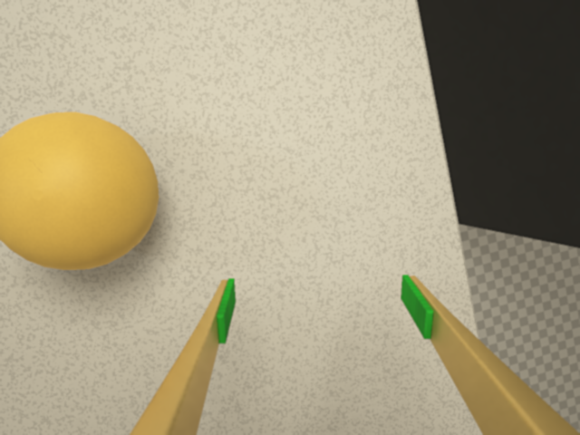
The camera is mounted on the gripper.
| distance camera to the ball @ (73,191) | 4.7 inches |
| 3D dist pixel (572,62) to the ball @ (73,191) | 24.2 inches |
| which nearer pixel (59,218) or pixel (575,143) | pixel (59,218) |
